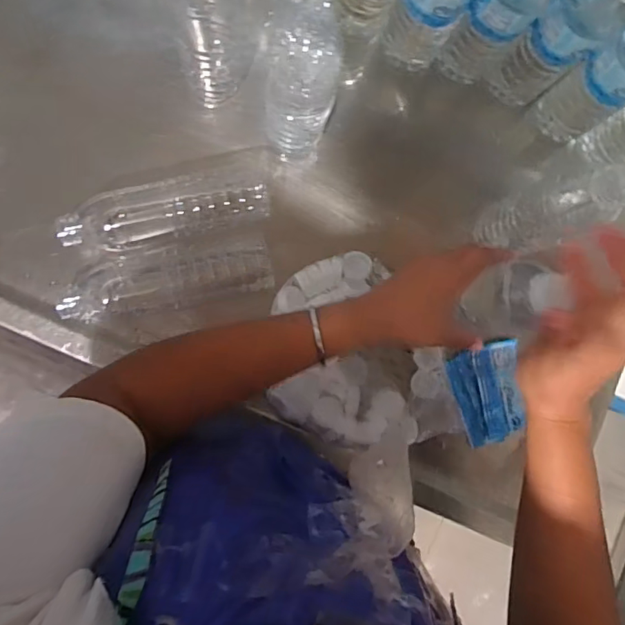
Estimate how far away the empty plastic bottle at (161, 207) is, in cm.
51.5
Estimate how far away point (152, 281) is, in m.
0.482
